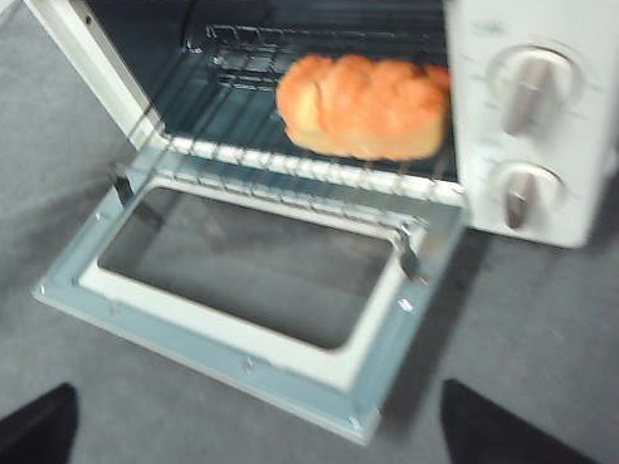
For the bread versus the oven, the item nearer the tool tip is the bread.
